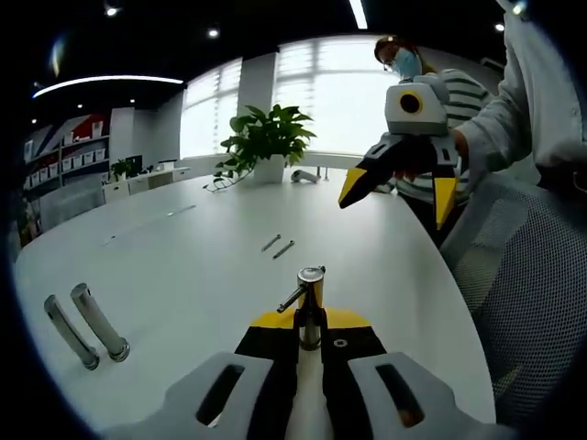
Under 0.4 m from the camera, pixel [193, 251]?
yes
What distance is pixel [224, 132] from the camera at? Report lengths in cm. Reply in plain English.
In this image, the depth of pixel [224, 132] is roughly 285.3 cm.
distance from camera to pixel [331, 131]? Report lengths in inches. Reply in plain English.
The camera is separated from pixel [331, 131] by 90.0 in.
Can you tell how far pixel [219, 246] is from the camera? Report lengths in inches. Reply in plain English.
Looking through the camera, pixel [219, 246] is about 10.6 in away.
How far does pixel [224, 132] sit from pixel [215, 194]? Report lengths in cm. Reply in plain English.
The estimated distance from pixel [224, 132] to pixel [215, 194] is 290.5 cm.
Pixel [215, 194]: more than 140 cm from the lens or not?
no
